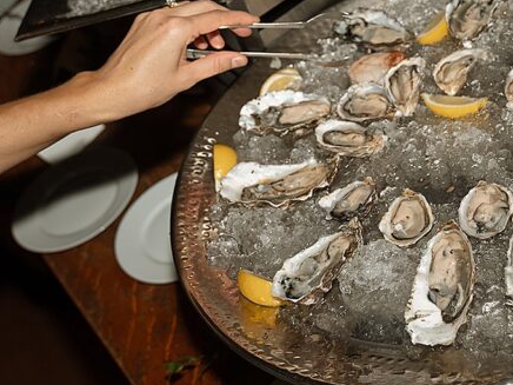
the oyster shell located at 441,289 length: 8.5 cm
